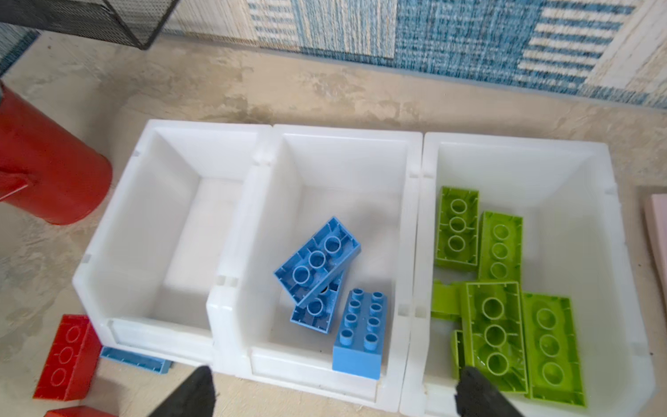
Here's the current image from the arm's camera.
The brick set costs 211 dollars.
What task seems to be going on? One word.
Sorting
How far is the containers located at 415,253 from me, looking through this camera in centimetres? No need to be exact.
Close to 19 centimeters.
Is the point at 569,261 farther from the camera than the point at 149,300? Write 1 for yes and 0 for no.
0
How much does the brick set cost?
The brick set costs 211 dollars.
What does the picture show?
Three white bins sit side by side, one empty, one holding blue toy bricks and one holding green toy bricks, with red and blue bricks lying outside them.
